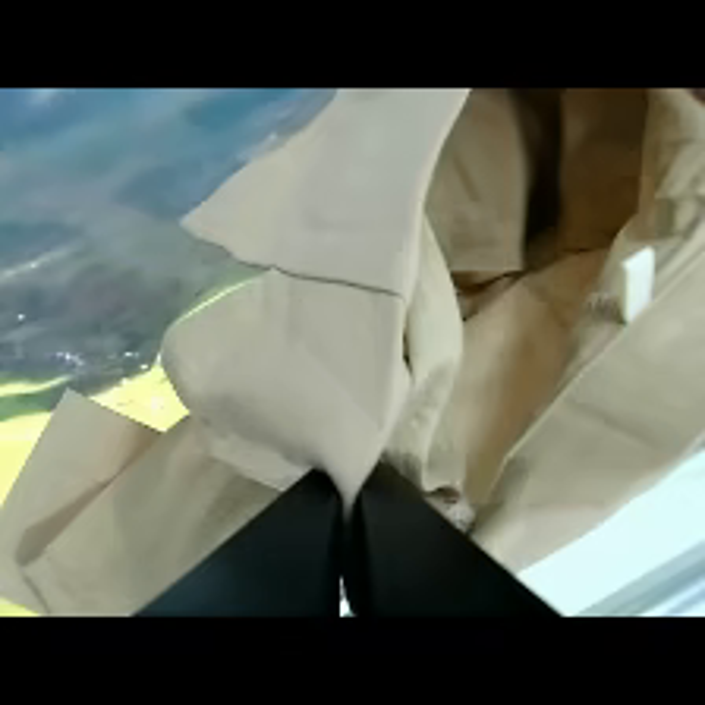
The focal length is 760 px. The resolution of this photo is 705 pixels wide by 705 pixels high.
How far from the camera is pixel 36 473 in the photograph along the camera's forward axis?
0.406m

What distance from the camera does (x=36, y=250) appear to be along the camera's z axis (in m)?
0.381

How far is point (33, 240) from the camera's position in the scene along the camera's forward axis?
37.9 centimetres

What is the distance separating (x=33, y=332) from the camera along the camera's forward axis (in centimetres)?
38.9

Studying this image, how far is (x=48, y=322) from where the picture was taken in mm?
390

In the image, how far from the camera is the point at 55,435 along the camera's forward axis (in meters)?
0.405
